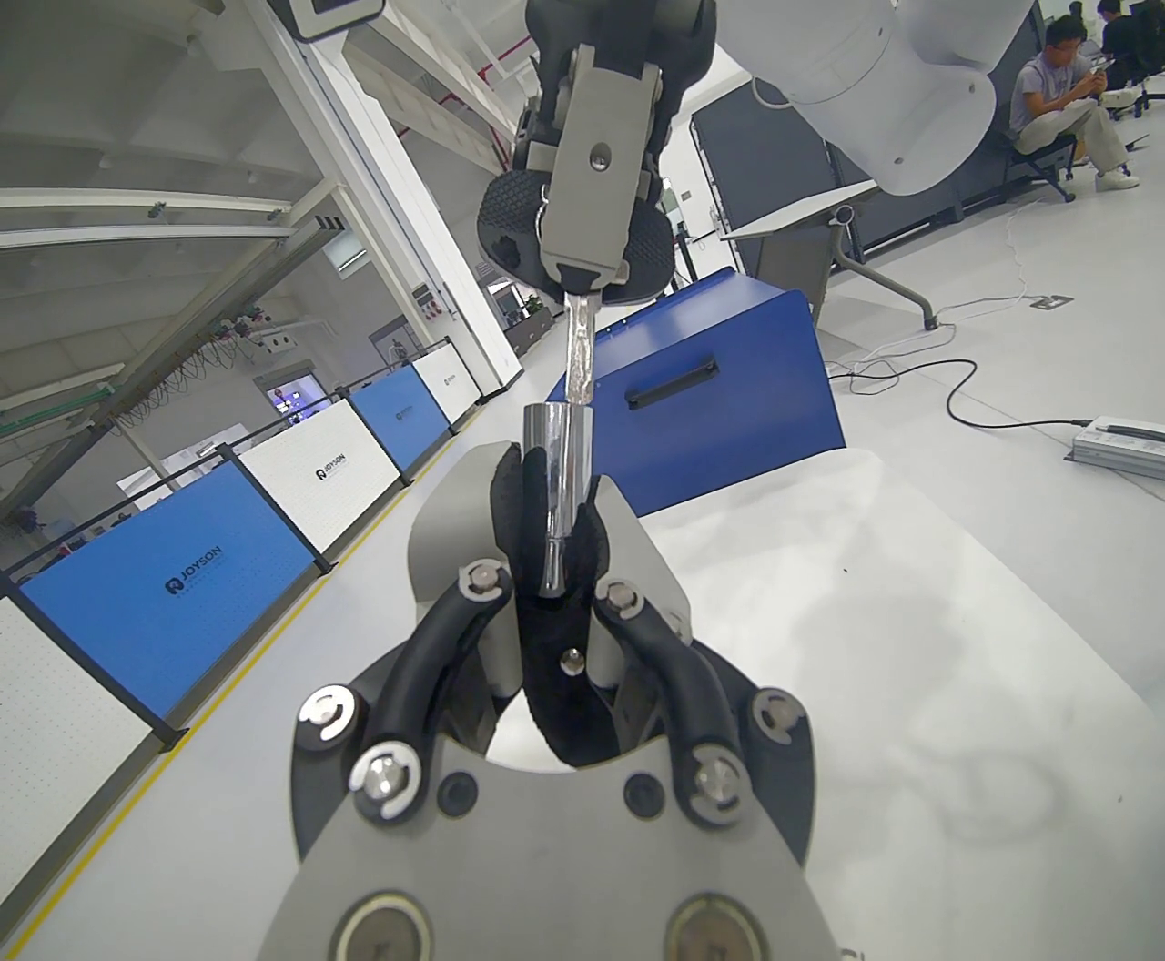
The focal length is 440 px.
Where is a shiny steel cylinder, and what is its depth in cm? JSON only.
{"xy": [560, 431], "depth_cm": 11.2}
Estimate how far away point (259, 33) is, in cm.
336.6
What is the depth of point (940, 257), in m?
2.795
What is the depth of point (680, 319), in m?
0.808
